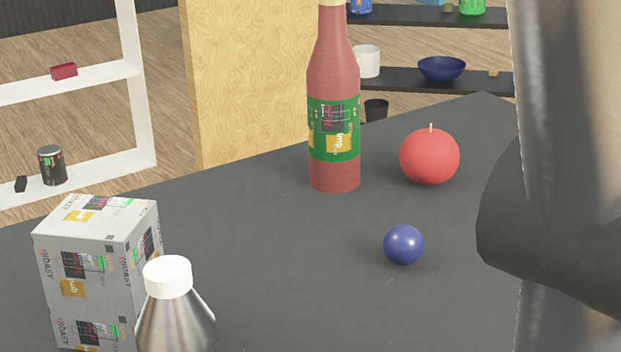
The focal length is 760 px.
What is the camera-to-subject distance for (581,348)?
43.0 cm

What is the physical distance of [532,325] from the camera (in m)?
0.45

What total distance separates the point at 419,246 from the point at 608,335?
0.987ft

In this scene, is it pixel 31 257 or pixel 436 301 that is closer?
pixel 436 301

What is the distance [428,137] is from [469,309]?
24.0 cm

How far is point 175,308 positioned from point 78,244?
148 mm

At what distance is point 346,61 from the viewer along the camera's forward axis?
2.643ft

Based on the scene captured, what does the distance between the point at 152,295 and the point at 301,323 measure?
217 millimetres

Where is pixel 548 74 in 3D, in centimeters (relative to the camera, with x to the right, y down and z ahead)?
(10.4, -4.4, 33.1)

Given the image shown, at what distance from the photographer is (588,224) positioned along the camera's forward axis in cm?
38.4

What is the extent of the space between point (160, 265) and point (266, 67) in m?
1.53

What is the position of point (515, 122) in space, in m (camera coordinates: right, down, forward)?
(0.279, -0.073, 1.029)

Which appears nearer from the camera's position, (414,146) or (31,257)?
(31,257)

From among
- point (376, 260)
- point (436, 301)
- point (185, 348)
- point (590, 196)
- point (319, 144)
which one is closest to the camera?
point (590, 196)

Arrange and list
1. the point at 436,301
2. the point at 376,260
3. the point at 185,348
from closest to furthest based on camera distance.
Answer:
the point at 185,348 → the point at 436,301 → the point at 376,260

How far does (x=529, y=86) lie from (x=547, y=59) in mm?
22

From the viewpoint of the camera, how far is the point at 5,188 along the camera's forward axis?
2289 mm

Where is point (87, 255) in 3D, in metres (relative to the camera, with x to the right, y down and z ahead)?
(-0.174, 0.062, 0.589)

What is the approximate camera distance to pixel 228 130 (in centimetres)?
199.0

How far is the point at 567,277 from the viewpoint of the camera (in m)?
0.40

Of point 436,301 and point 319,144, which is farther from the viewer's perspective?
point 319,144

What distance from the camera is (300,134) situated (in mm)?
2120

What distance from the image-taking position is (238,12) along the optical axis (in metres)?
1.87
